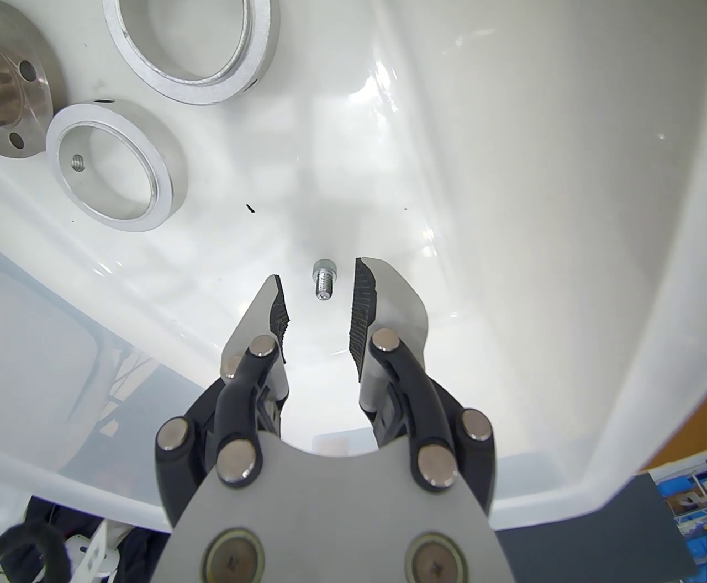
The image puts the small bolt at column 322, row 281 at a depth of 0.13 m.
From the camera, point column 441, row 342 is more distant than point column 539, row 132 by 0.09 m.
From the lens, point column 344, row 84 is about 0.09 m away.
